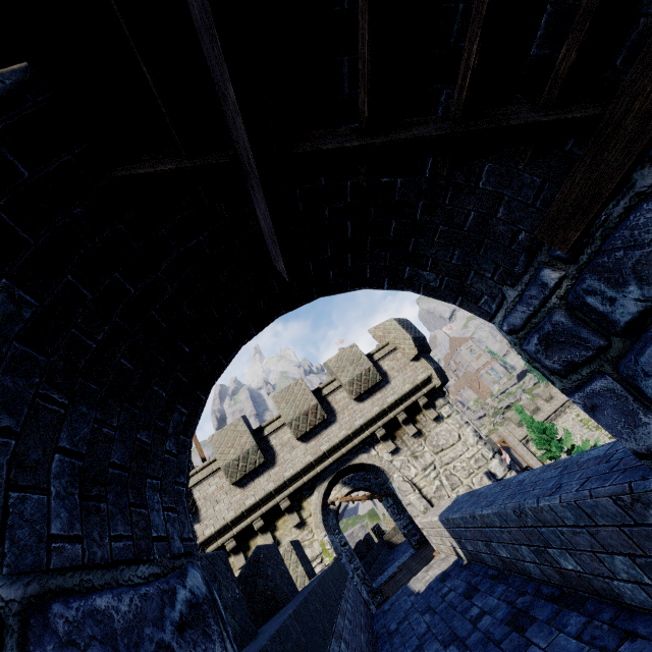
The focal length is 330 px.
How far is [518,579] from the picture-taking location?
4980 mm

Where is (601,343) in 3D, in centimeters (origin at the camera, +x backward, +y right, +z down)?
(-203, 172, 11)

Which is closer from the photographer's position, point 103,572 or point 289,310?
point 103,572

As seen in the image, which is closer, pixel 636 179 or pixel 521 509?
pixel 636 179

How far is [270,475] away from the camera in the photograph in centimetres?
1112

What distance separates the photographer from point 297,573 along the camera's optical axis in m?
7.87

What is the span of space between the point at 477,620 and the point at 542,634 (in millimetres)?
1654

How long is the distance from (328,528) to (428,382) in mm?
6403

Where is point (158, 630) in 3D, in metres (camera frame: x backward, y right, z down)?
(-1.41, -0.73, 1.32)

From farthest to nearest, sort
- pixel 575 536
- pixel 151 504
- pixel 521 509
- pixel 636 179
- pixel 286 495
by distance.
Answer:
pixel 286 495 → pixel 521 509 → pixel 575 536 → pixel 151 504 → pixel 636 179

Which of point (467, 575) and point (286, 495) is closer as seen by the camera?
point (467, 575)

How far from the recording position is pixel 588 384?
228 centimetres

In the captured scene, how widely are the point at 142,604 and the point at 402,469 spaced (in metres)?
11.1

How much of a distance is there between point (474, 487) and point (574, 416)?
157ft

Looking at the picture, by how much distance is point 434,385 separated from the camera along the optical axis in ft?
40.4

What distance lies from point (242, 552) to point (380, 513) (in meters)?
56.9

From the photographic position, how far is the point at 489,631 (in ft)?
14.1

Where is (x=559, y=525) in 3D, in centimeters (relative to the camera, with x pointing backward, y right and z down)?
(-322, 231, 197)

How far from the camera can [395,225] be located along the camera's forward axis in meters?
2.48

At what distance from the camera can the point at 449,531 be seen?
7.39 m

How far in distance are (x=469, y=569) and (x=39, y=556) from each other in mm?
8353

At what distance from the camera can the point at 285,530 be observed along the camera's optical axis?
10633 mm

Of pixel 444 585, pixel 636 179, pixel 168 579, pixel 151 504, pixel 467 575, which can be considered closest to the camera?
pixel 636 179
